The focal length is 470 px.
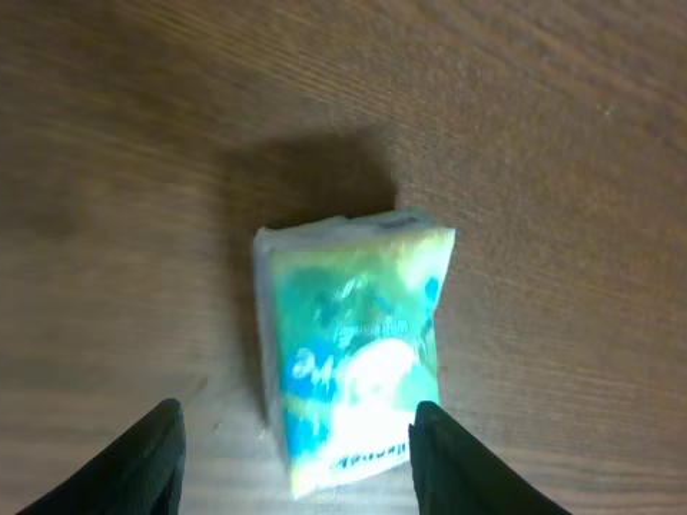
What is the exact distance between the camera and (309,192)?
13.7cm

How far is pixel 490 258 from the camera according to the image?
17.3 cm

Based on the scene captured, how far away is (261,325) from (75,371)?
0.054 meters

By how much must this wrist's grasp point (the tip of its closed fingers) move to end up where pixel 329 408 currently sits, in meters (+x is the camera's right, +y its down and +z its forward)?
(0.006, 0.005, 0.028)

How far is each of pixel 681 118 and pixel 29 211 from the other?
0.229 meters

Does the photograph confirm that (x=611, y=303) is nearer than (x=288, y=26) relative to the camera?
No

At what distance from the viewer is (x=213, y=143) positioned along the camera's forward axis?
122mm

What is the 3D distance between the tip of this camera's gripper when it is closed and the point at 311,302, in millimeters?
31

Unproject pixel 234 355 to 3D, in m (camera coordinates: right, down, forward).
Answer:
(-0.034, 0.030, 0.141)

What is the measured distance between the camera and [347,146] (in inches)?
5.43

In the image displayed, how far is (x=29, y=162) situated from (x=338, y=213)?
8.4 cm

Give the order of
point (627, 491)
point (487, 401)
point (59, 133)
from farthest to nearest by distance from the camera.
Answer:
1. point (627, 491)
2. point (487, 401)
3. point (59, 133)

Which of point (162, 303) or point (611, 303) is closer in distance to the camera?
point (162, 303)

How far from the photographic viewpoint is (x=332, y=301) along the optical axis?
0.379 ft

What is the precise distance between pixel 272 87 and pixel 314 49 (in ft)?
0.051

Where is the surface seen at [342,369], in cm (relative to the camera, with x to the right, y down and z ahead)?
(-0.1, 2.9, 12.1)

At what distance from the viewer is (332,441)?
4.97 inches

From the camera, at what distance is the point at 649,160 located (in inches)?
7.58

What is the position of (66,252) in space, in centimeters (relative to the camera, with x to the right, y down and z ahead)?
(-7.2, -0.1, 11.3)

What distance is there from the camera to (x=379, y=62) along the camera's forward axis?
135mm

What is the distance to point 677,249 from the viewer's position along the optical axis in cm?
21.6

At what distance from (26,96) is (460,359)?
0.531ft

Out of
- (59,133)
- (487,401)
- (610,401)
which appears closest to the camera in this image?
(59,133)

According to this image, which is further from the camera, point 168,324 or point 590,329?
point 590,329

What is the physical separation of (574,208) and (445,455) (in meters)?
0.139

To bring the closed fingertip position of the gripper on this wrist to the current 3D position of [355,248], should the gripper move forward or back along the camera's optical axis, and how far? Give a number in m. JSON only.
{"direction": "forward", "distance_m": 0.022}

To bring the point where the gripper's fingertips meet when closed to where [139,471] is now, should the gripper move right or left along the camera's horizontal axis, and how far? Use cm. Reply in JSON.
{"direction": "left", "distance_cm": 2.0}
